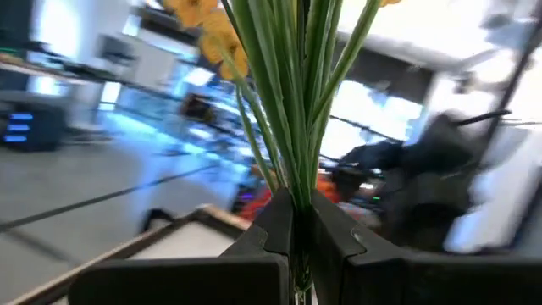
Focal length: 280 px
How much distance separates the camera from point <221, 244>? Somewhere near 828 mm.
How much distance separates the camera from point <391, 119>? Somewhere near 3995 mm.
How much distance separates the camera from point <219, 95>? Somewhere near 4249 mm.
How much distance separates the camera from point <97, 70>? Somewhere near 3361 mm.
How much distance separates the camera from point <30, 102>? Somewhere near 2523 mm.
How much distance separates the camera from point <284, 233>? Somewhere near 69 mm.
